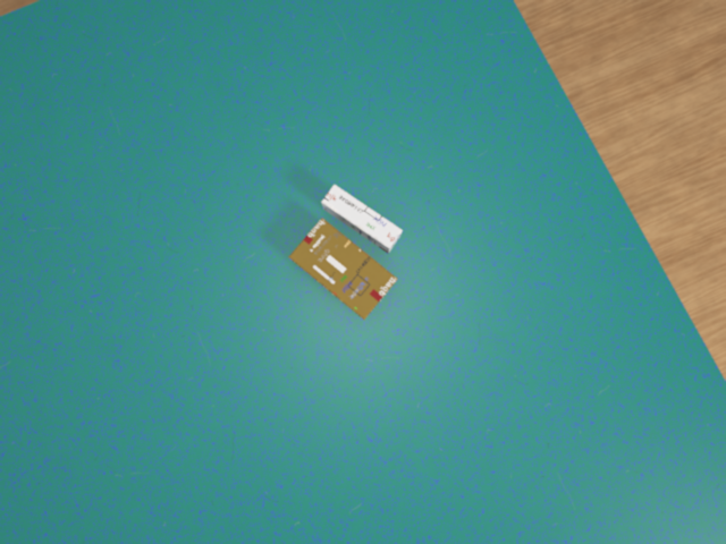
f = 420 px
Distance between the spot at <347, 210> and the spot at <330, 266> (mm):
38
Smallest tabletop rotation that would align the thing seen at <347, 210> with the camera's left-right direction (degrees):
35
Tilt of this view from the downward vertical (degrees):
8
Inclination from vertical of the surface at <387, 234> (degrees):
90
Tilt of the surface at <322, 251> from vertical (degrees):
90
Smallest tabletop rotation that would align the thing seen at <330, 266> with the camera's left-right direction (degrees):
39
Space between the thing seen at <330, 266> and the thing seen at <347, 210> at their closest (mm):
7
